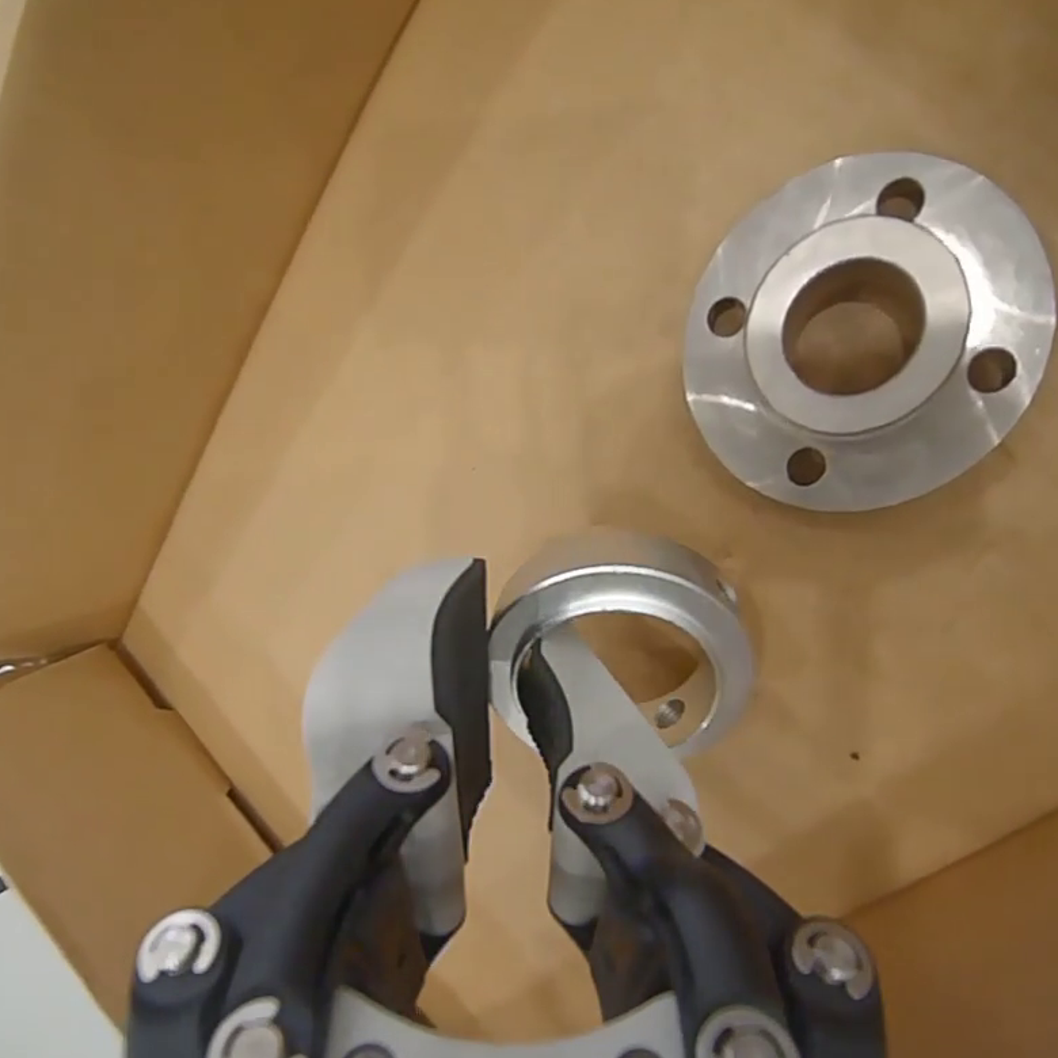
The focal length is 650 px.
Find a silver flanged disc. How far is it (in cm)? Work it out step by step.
Position in the image: (867, 339)
Edge pixels: (772, 196), (965, 470)
Size in the image = sqrt((965 - 772)**2 + (470 - 196)**2) = 335 px
Real size ~ 5.5 cm
Distance = focal length * real size / size in the image = 650 * 5.5 / 335 = 10.7 cm
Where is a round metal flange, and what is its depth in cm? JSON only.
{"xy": [589, 573], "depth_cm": 10.9}
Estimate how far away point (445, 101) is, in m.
0.133
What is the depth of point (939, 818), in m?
0.122
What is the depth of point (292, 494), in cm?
18.2
